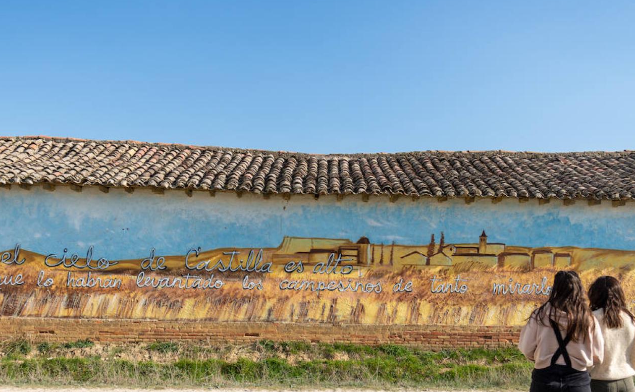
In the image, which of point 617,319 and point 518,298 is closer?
point 617,319

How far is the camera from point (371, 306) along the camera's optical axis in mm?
12461

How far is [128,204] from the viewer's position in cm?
1224

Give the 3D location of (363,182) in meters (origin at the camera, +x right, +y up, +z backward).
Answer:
(1.03, 0.29, -12.87)

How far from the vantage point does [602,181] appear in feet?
44.5

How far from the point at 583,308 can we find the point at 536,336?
1.42ft

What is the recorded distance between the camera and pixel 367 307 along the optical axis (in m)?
12.5

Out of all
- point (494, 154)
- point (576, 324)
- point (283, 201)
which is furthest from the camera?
point (494, 154)

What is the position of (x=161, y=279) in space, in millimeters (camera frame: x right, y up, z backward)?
(-3346, -1796, -12091)

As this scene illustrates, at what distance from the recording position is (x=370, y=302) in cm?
1247

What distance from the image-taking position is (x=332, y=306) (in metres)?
12.4

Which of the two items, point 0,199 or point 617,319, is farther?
point 0,199

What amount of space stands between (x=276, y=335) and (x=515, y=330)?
5306 mm

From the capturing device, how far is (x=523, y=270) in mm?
12857

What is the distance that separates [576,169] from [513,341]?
5.02m

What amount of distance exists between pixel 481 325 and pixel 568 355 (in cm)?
839

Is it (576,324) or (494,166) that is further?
(494,166)

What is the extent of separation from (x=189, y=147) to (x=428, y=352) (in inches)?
313

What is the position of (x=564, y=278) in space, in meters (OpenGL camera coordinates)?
(2.02, -0.68, -4.69)

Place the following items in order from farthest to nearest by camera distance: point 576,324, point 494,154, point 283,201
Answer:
1. point 494,154
2. point 283,201
3. point 576,324

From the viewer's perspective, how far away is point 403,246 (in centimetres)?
1270

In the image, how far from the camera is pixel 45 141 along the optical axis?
14.5 m

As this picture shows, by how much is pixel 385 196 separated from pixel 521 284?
366 centimetres
